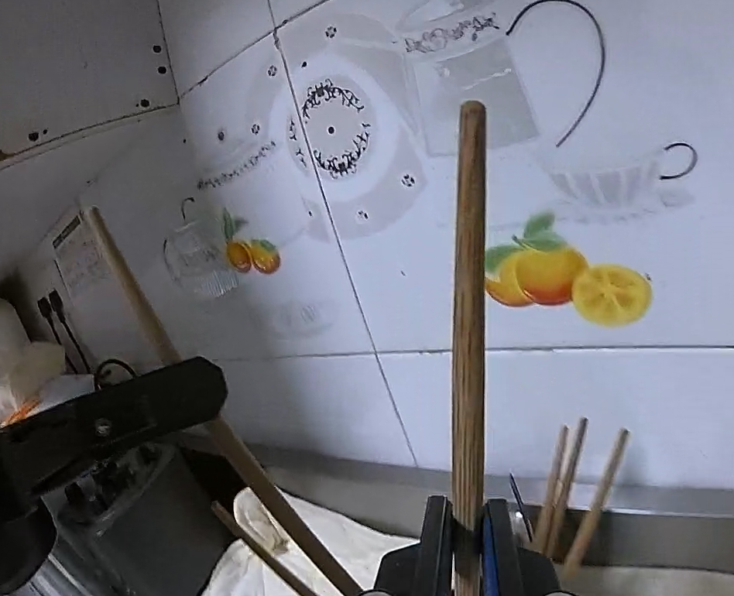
distance camera to the point at (567, 357):
270 mm
the point at (421, 409) depth from viewpoint:
358 mm
nearer to lens (the point at (128, 543) / the point at (612, 260)):
The point at (612, 260)
